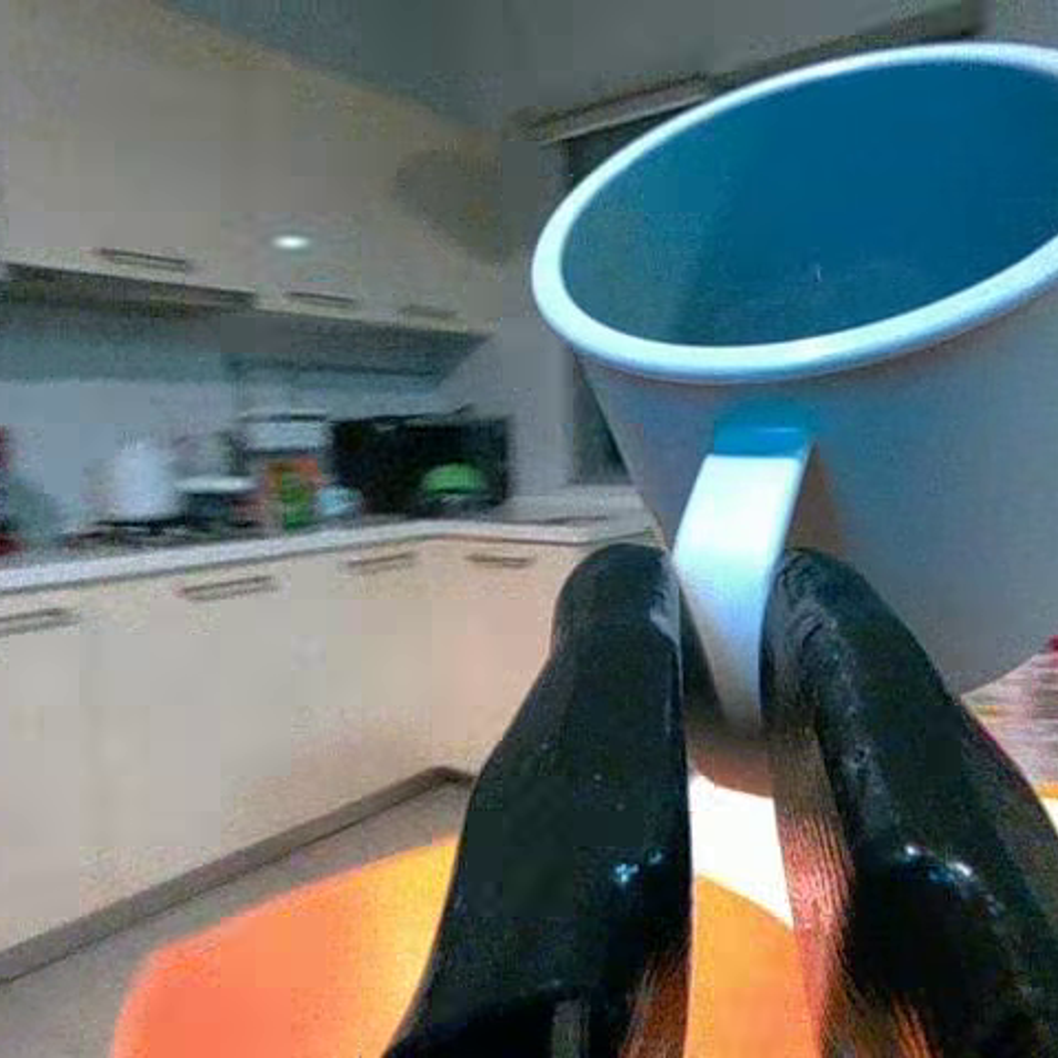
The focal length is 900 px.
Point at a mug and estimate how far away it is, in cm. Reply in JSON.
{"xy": [832, 296], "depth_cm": 16.9}
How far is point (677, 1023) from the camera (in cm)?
6.4
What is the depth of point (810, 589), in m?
0.082
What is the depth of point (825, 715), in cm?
6.8
